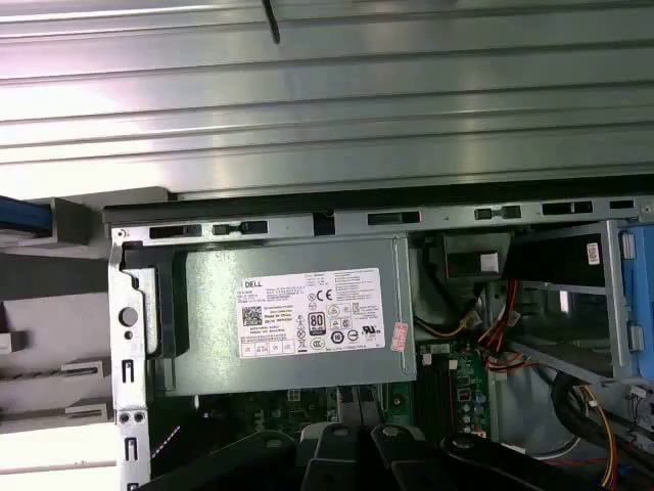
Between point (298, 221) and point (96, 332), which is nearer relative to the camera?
point (298, 221)

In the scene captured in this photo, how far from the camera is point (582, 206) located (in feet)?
0.692

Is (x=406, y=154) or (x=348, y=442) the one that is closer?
(x=348, y=442)

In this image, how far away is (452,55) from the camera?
0.385 meters

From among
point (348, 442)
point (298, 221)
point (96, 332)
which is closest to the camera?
point (348, 442)

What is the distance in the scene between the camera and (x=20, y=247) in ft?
1.153

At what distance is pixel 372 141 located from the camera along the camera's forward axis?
1.250ft

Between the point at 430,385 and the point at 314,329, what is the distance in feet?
0.590

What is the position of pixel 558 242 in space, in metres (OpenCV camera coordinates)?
(0.153, -0.005, 0.265)

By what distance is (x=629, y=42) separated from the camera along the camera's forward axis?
1.272 feet

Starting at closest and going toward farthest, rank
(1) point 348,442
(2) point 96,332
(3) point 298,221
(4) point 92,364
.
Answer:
(1) point 348,442 → (3) point 298,221 → (4) point 92,364 → (2) point 96,332

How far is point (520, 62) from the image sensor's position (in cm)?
38.6

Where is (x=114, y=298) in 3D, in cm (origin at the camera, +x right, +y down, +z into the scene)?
(-10.6, 2.4, 20.0)

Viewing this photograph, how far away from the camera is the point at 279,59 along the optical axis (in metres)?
0.383

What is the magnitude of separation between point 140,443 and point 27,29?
0.406 metres

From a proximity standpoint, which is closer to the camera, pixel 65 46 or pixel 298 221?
pixel 298 221

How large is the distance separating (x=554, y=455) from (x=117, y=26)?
571 millimetres

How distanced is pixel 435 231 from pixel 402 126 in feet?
0.657

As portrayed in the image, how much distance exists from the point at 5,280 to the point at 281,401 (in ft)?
0.721

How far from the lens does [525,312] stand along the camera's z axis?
1.178 ft

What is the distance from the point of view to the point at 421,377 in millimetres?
347

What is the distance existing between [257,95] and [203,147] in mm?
70

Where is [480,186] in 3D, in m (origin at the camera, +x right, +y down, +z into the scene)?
(0.081, -0.034, 0.211)
